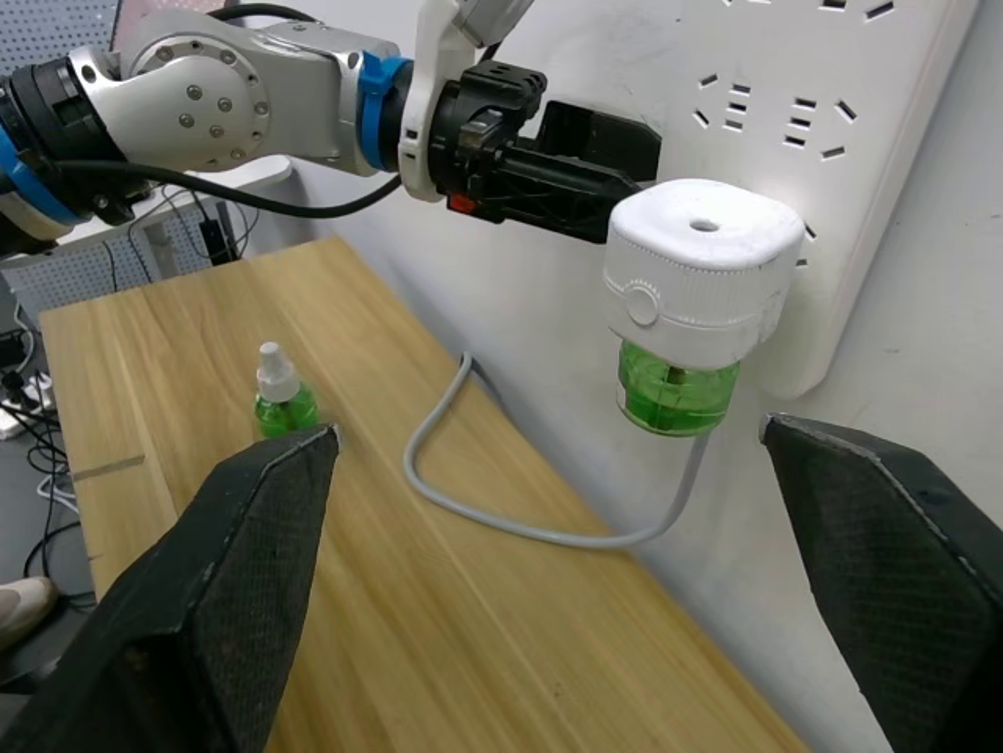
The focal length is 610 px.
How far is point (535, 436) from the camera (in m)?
0.499
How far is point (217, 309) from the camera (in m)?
0.630
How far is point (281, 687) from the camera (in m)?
0.076
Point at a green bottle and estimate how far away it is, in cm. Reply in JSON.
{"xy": [669, 400], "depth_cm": 22.0}
